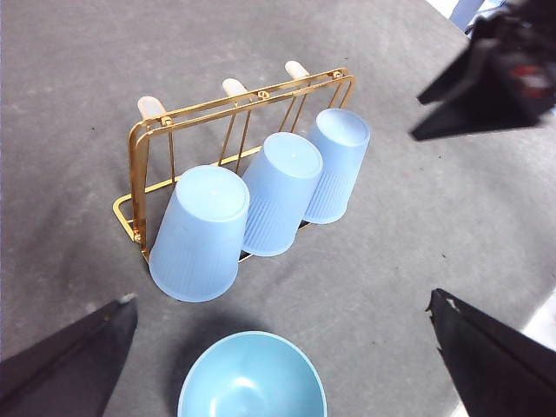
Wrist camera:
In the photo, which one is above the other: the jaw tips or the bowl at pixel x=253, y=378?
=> The jaw tips.
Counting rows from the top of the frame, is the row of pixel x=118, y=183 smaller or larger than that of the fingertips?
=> Smaller.
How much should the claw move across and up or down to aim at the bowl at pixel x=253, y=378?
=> 3.0 cm left / 20.5 cm down.
